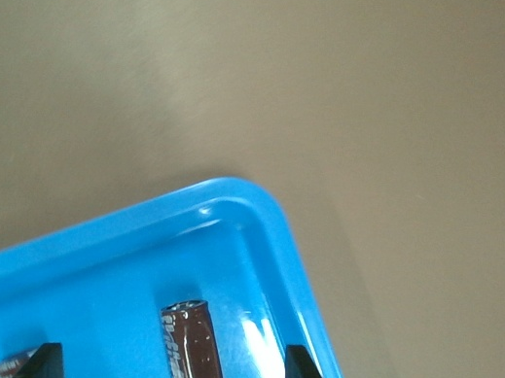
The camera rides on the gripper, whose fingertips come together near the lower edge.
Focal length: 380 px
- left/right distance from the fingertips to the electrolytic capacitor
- 9 millimeters right
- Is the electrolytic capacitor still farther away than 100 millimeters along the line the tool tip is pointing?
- No
